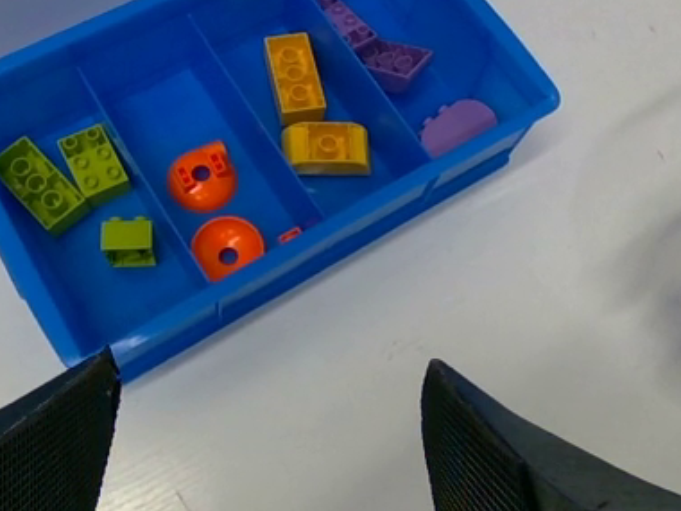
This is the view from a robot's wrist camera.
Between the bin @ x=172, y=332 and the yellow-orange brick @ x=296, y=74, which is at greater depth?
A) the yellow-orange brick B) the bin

A)

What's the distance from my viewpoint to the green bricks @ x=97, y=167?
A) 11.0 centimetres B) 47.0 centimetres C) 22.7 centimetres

B)

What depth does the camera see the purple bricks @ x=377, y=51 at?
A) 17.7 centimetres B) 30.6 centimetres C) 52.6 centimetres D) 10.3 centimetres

C)

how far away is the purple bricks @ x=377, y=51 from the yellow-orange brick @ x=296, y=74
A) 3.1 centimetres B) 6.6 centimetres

B)

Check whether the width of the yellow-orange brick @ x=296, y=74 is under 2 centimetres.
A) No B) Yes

A)

